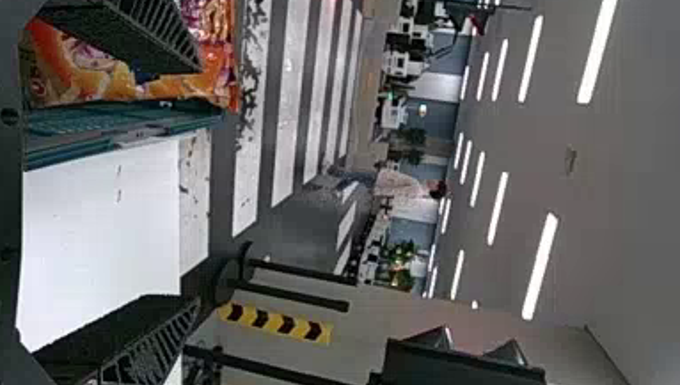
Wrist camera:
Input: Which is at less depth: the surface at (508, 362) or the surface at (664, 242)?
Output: the surface at (508, 362)
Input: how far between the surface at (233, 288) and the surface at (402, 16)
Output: roughly 7.59 metres
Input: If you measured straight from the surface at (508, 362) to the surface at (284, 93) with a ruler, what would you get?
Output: roughly 2.53 metres
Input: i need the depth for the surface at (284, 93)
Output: roughly 3.25 metres
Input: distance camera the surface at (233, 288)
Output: roughly 2.77 metres
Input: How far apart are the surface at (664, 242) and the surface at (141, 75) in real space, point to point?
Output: roughly 2.89 metres
